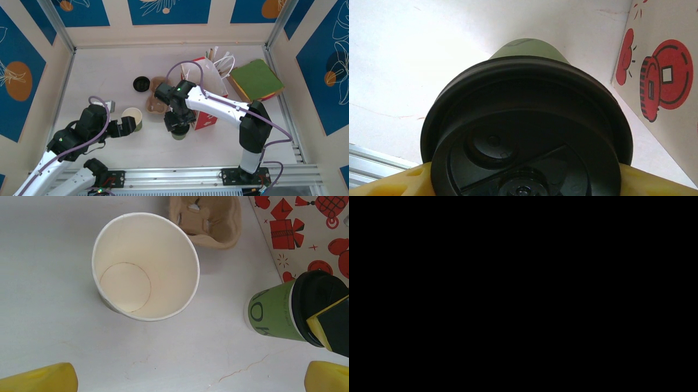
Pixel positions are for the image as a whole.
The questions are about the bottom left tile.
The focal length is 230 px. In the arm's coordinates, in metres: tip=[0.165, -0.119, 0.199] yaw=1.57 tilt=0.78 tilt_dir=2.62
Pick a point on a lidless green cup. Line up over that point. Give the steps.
Lidless green cup: at (145, 266)
Going straight down, the gripper lands at: (117, 350)
Gap right in the picture ≈ 0.025 m
Gap up in the picture ≈ 0.097 m
Picture right, in the arm's axes = (cos(yaw), sin(yaw)) = (cos(1.57), sin(1.57)) = (0.001, 1.000)
Picture up, in the arm's axes = (-sin(yaw), cos(yaw)) = (-1.000, 0.001)
Move = gap right · picture right + gap up · picture up = 0.025 · (0.001, 1.000) + 0.097 · (-1.000, 0.001) = (-0.097, 0.025) m
Goal = tip + move = (0.165, -0.119) + (-0.097, 0.025) = (0.068, -0.094) m
Distance to move = √((-0.097)² + 0.025²) = 0.100 m
Lined up before moving (within 0.02 m)? 0.100 ≥ 0.02, so no
